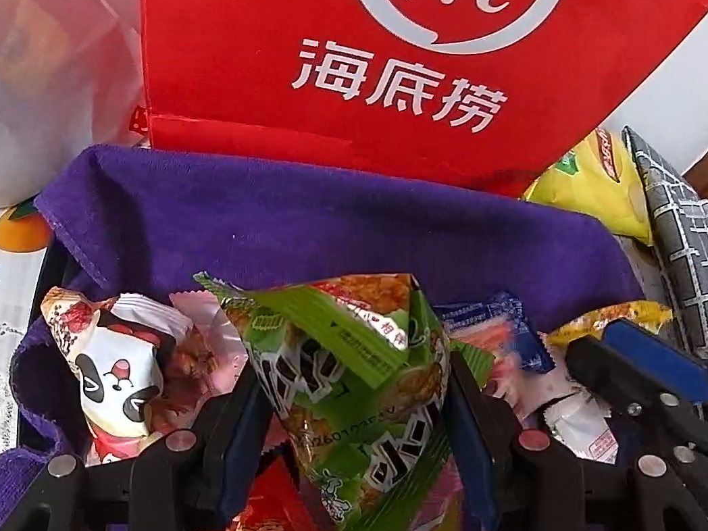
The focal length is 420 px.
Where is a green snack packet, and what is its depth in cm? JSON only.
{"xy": [363, 361], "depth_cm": 8.5}
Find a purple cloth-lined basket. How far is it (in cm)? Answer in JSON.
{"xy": [296, 218], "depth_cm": 21.3}
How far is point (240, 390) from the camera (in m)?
0.095
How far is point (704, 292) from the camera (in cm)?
26.1
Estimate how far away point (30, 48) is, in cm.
11.7
